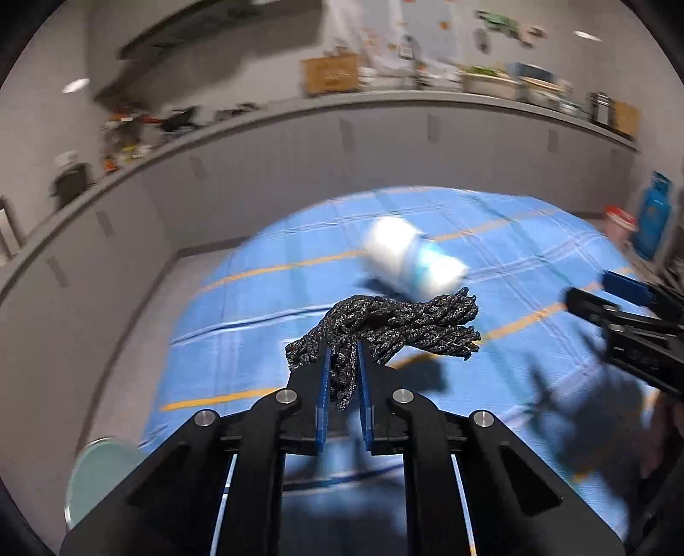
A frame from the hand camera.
The distance from the camera to the surface at (404, 243) is 8.9 in.
The surface at (445, 252) and the surface at (138, 135) are 95.2 in apart.
The distance of the surface at (139, 156) from the surface at (278, 145) is about 39.5 in.
The surface at (272, 77) and the surface at (404, 243) are 70.8 in apart.
The surface at (272, 77) has a depth from the camera of 52.2 in.
The estimated depth of the surface at (139, 156) from the camera is 46.4 in.
